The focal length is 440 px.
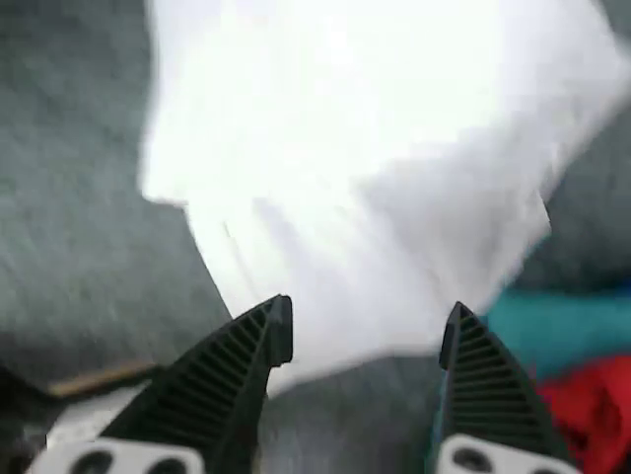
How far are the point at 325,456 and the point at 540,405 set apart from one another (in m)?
0.195

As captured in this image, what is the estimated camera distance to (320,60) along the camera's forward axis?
187 millimetres

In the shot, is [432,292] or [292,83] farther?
[432,292]

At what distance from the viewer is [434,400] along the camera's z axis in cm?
24.6

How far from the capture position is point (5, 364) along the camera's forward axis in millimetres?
224

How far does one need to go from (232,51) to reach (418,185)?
10.0cm

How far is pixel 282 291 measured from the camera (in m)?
0.220

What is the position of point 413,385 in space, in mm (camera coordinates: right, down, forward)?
(48, 80, 242)

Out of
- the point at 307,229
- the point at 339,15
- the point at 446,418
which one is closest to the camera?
the point at 446,418

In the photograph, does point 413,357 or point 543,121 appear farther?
point 413,357

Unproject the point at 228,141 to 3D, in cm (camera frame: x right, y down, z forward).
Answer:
(-4.2, -4.2, 19.5)

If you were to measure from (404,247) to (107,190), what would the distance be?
0.456 feet

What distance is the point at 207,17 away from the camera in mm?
179

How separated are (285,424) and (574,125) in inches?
8.18

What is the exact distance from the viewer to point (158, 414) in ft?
0.273

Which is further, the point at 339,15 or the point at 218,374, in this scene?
the point at 339,15

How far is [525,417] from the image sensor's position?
0.083 m

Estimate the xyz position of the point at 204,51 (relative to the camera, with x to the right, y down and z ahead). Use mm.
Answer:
(-49, -76, 183)

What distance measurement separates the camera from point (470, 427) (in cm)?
8.2

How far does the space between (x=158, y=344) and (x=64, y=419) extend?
5.9cm

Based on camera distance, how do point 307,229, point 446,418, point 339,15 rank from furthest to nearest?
point 307,229 > point 339,15 > point 446,418

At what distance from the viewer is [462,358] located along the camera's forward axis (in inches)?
4.01

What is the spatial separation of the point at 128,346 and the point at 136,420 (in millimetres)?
157
